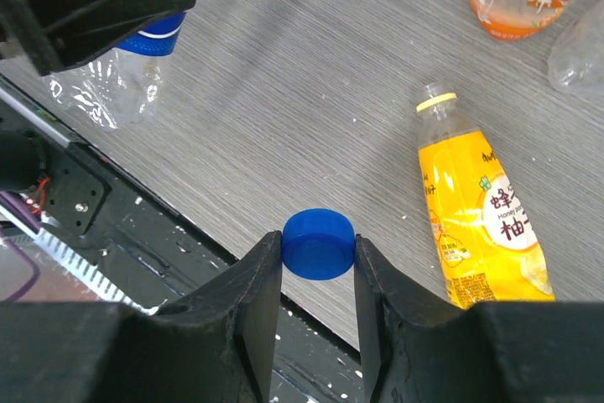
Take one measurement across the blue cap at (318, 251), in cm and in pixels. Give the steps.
Actual size ≈ 2.8 cm
Endpoints: (318, 209), (318, 280)
Apparent size = 280 - 209 = 71 px
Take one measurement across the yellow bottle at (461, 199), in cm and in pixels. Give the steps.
Actual size ≈ 5.9 cm
Endpoints: (429, 208), (512, 187)
Apparent size = √((512 - 429)² + (208 - 187)²) = 86 px
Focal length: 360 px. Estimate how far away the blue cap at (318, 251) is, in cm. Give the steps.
Distance from the camera = focal length × actual size / apparent size = 360 × 2.8 / 71 = 14.2 cm
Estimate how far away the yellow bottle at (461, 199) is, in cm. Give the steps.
Distance from the camera = focal length × actual size / apparent size = 360 × 5.9 / 86 = 24.7 cm
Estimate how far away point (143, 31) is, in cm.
19.5
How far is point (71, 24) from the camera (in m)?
0.162
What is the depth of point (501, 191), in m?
0.252
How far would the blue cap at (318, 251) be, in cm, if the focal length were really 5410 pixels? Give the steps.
Distance from the camera = focal length × actual size / apparent size = 5410 × 2.8 / 71 = 213.4 cm
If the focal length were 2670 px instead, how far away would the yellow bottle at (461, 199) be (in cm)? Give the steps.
Distance from the camera = focal length × actual size / apparent size = 2670 × 5.9 / 86 = 183.2 cm
